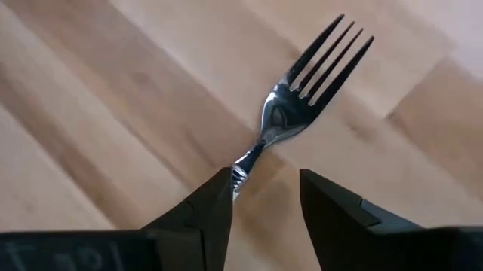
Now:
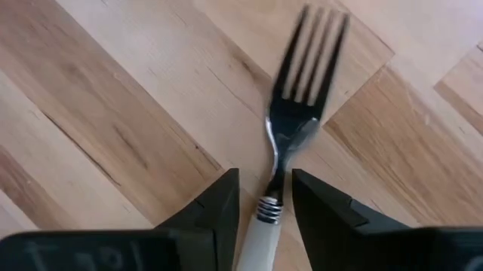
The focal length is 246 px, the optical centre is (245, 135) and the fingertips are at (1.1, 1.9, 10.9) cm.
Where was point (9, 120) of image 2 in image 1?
[85, 127]
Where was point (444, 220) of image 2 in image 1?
out of view
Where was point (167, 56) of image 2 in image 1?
[225, 54]
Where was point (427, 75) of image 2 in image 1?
out of view
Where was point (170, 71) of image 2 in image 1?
[228, 67]
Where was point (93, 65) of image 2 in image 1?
[161, 72]
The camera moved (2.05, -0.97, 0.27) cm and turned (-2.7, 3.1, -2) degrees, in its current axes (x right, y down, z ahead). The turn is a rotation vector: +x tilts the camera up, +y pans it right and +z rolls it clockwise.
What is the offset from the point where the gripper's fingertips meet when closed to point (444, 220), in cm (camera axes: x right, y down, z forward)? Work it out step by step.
Match in image 1: out of view, so can't triangulate
Depth ≈ 10.5 cm
Right of the camera = (x - centre x) × depth / focal length = (444 - 245) × 10.5 / 246 = 8.5 cm
Down from the camera = (y - centre y) × depth / focal length = (220 - 135) × 10.5 / 246 = 3.6 cm
Offset = (right, down, depth) - fingertips = (8.5, 3.6, 10.5) - (1.1, 1.9, 10.9) = (7.4, 1.7, -0.4) cm
Would the fingertips close on that exact spot? no
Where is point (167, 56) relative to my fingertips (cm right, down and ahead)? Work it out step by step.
Match in image 1: (225, 54)
Lens distortion: small
Without the rotation = (225, 54) rotated by (2.7, -3.1, 2) degrees = (214, 40)
Disparity in x = 214 - 167 = 47 px
Pixels from centre = 214 - 245 = -31 px
Depth = (focal length × move right - pixels from centre × move ahead) / disparity = (246 × 2.05 - (-31) × 0.27) / 47 = (504.3 - (-8.37)) / 47 = 512.67 / 47 = 10.9 cm
Right of the camera = (x - centre x) × depth / focal length = (167 - 245) × 10.9 / 246 = -3.5 cm
Down from the camera = (y - centre y) × depth / focal length = (56 - 135) × 10.9 / 246 = -3.5 cm
Offset = (right, down, depth) - fingertips = (-3.5, -3.5, 10.9) - (1.1, 1.9, 10.9) = (-4.6, -5.4, 0.0) cm
Would the fingertips close on that exact spot? no
